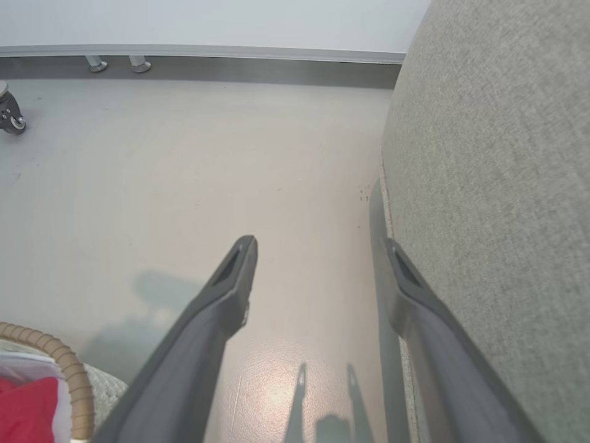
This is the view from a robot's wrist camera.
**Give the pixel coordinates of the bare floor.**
(158, 172)

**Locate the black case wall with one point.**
not in the image

